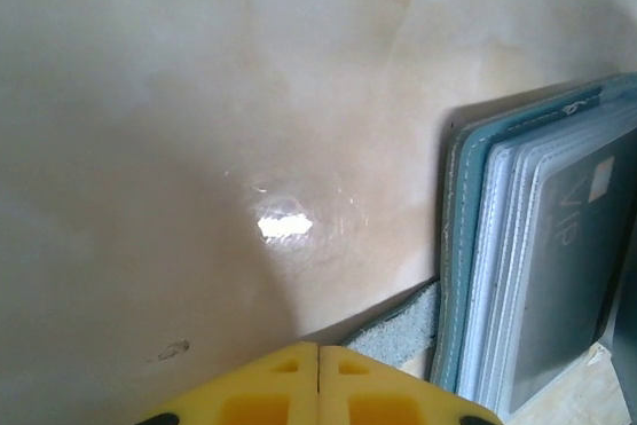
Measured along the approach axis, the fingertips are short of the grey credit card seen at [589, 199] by 33 millimeters.
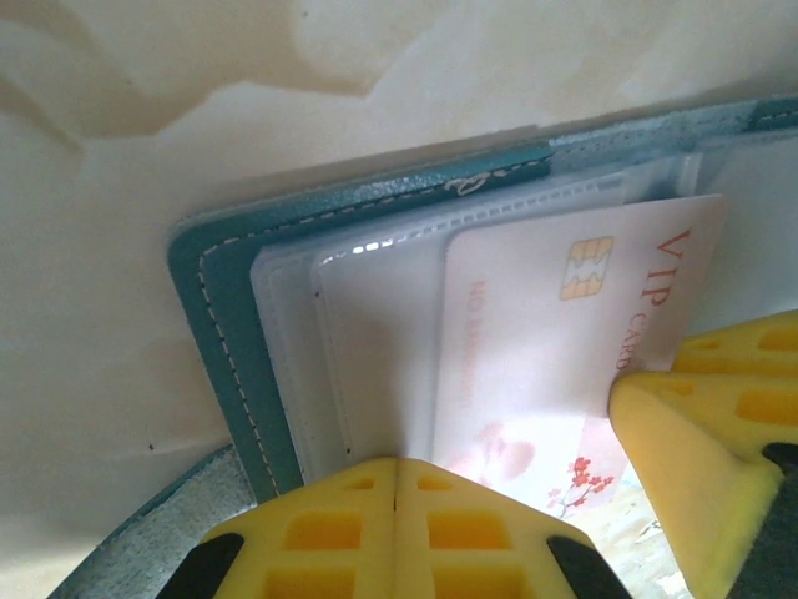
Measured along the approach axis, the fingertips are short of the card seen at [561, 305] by 8 millimeters.
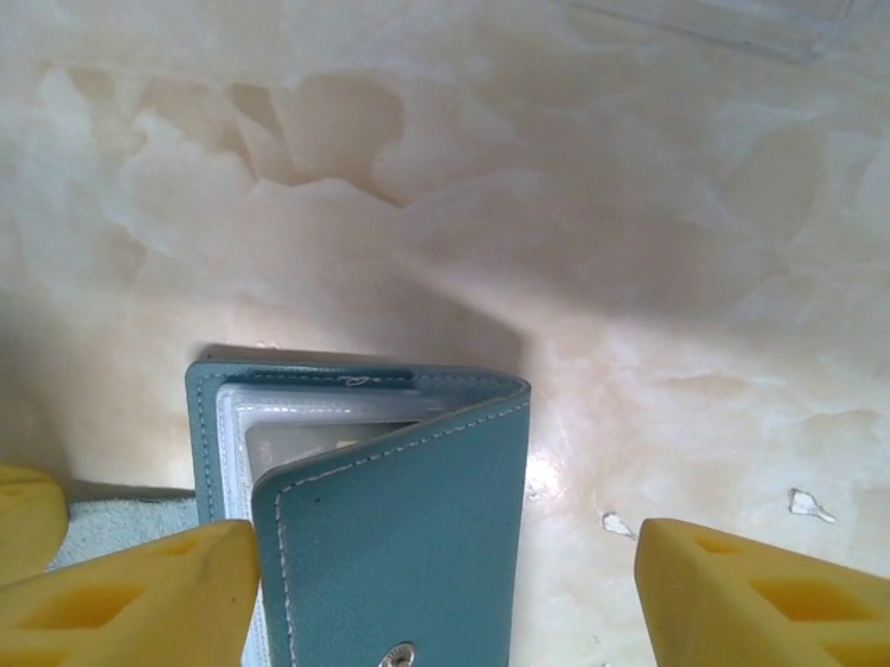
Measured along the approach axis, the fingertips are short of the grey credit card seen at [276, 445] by 41 millimeters.
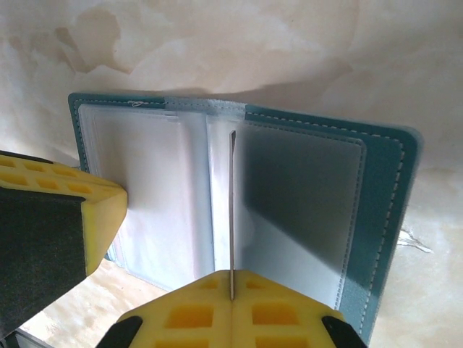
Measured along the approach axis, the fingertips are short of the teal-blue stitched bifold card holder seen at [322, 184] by 26 millimeters.
